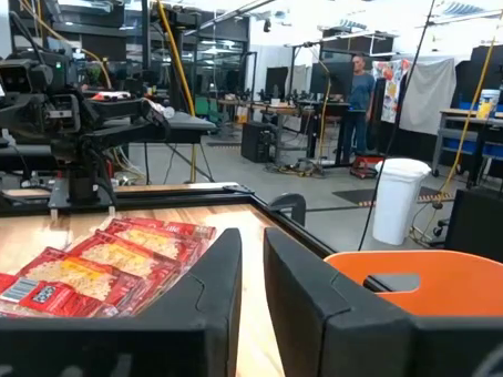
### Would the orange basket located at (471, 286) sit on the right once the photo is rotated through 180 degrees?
no

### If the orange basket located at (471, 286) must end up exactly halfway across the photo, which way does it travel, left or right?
left

